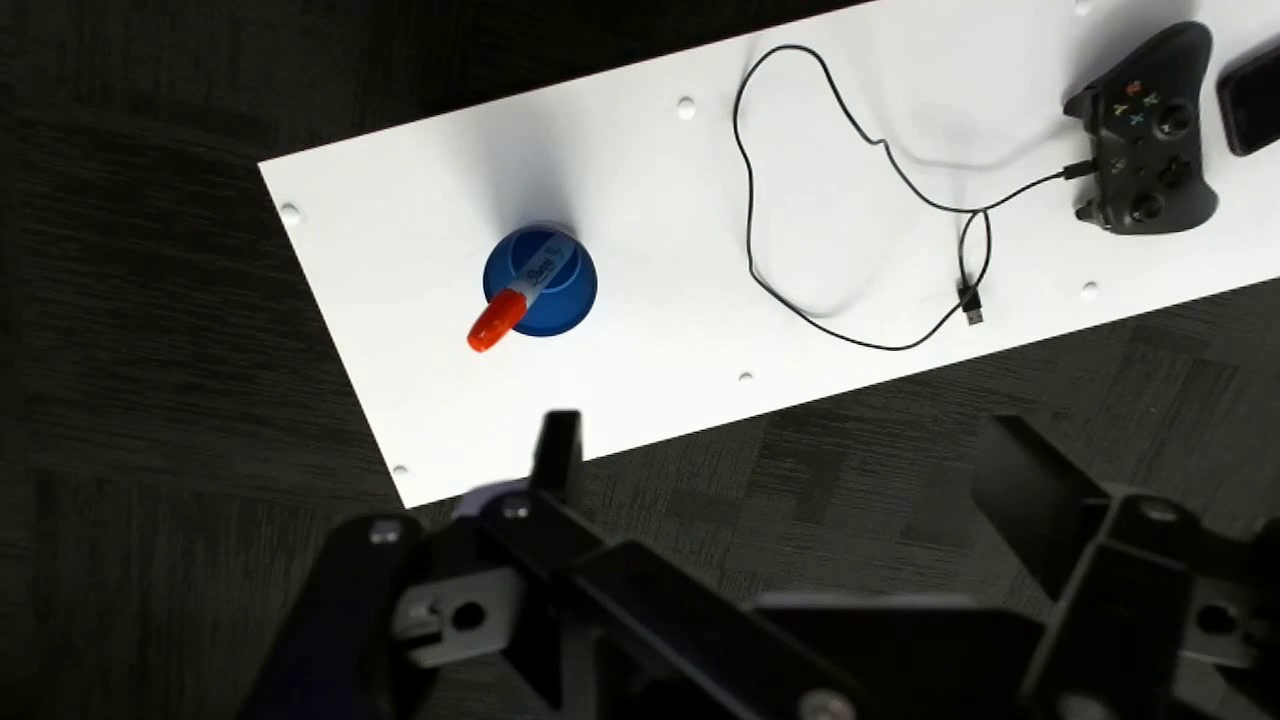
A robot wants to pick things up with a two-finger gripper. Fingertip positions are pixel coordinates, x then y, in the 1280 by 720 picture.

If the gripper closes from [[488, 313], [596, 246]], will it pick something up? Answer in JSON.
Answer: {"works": false, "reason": "finger_hits_object"}

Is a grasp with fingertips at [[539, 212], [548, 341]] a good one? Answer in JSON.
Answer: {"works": true}

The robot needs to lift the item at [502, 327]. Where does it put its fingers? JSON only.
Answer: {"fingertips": [[474, 268], [606, 290]]}

